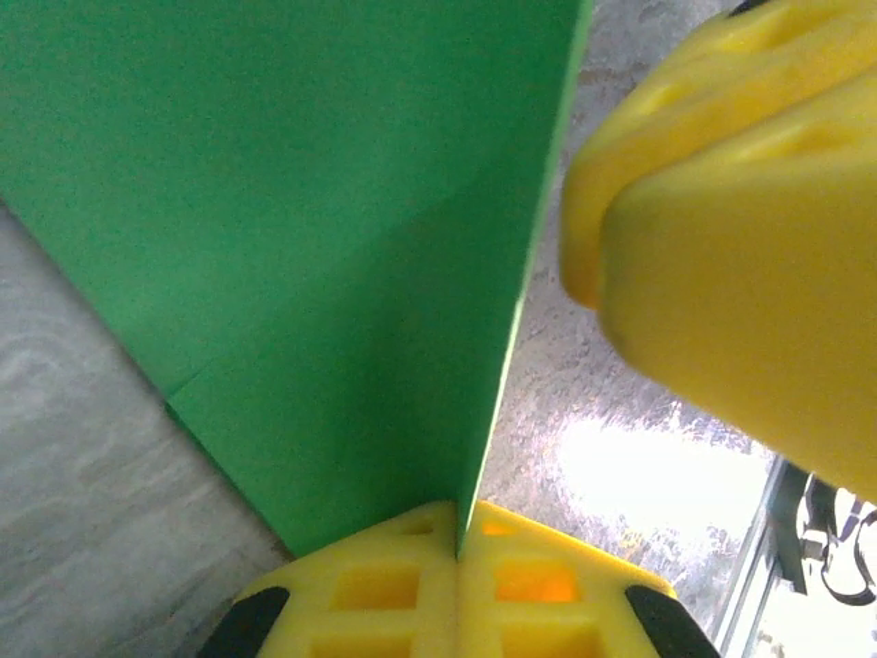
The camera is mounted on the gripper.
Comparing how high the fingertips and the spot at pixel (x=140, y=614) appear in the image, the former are higher.
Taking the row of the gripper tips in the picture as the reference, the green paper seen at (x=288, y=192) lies above it.
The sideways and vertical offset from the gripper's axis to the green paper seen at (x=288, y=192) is 0.9 inches to the left and 2.2 inches up.
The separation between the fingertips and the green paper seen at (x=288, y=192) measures 2.4 inches.
